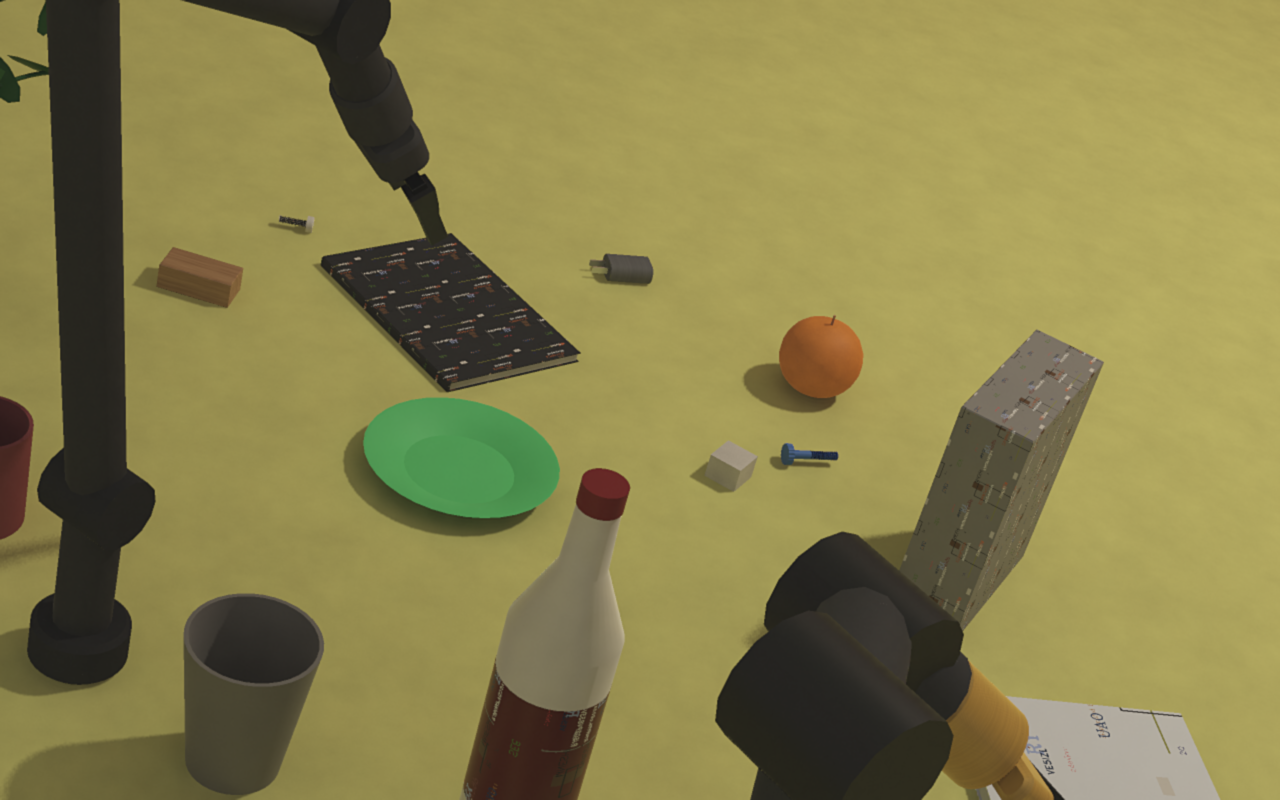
Quick check: how far is the bolt at 299,222 from the spot at 806,436, in m? Roughly is fine. Number only.
0.5
Which is the far one, the plate at 461,457 or the charger at 624,268?
charger
How far apart are the plate at 461,457 and the block at 731,466 in real space, point to point, in m? Roughly is fine. Number only.
0.2
How far is the spot at 422,292 away from the charger at 624,268, in m? Roughly is fine. Number only.
0.2
How far does the camera sit from the block at 731,466, in m? Roughly is fine. Number only.
1.9
